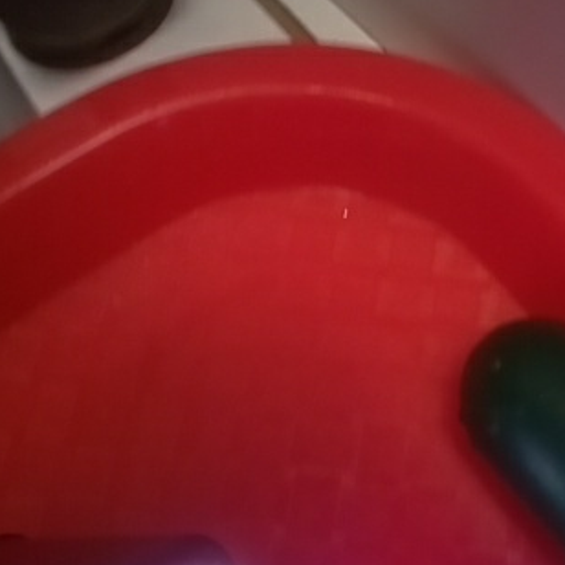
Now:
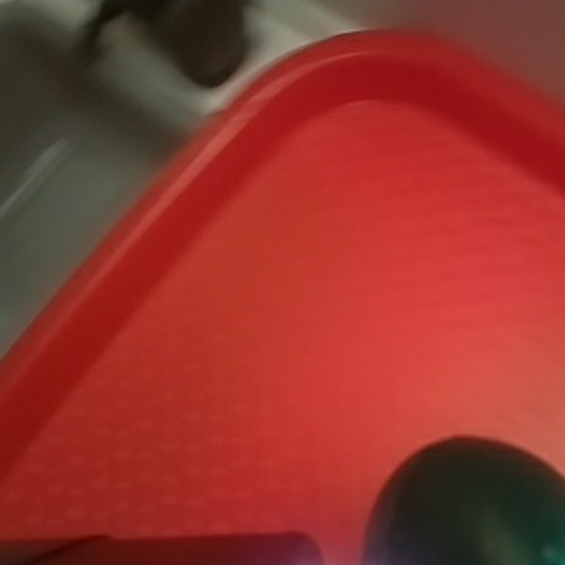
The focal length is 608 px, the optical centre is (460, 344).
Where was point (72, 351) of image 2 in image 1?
out of view
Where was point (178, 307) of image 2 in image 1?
out of view
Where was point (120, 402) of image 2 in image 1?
out of view
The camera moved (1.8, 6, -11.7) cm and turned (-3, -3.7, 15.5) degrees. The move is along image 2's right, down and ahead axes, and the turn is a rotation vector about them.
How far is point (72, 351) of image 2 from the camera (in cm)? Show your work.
Same point in image 1: out of view, so can't triangulate
Estimated depth ≈ 19.7 cm
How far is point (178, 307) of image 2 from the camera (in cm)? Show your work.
Same point in image 1: out of view, so can't triangulate
Estimated depth ≈ 20.6 cm
